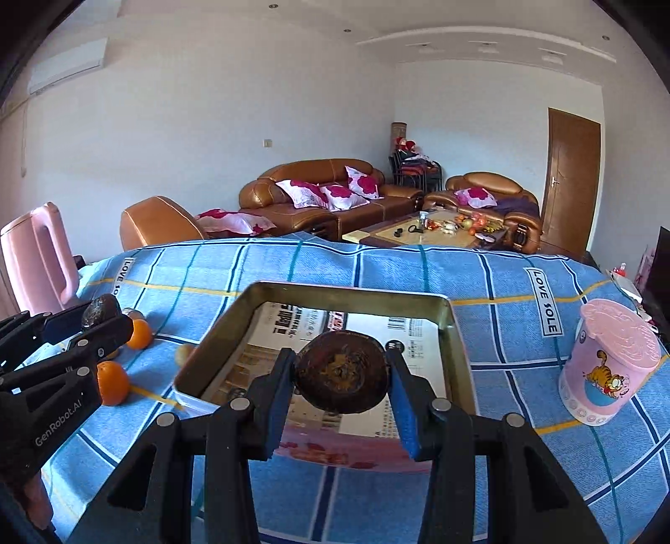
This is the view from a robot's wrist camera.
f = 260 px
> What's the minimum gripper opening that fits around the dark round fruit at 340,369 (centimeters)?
3.9
